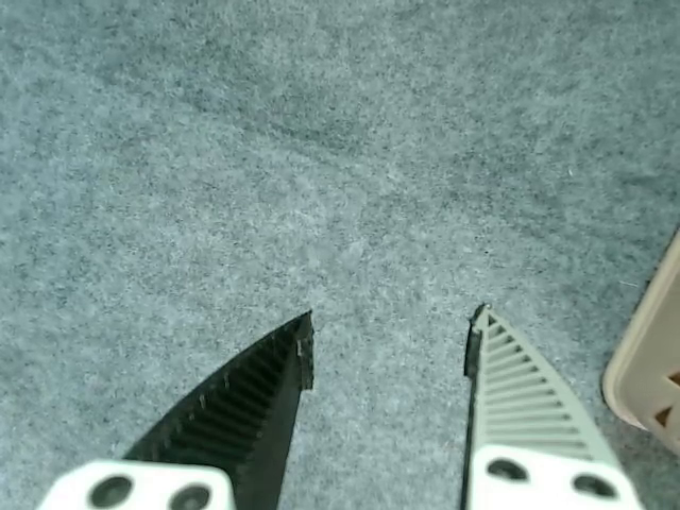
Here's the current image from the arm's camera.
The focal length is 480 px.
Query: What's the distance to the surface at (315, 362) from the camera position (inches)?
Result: 7.8 inches
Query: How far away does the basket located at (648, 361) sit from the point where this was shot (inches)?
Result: 7.2 inches
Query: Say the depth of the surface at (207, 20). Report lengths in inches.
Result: 7.2 inches
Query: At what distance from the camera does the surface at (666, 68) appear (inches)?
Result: 7.0 inches
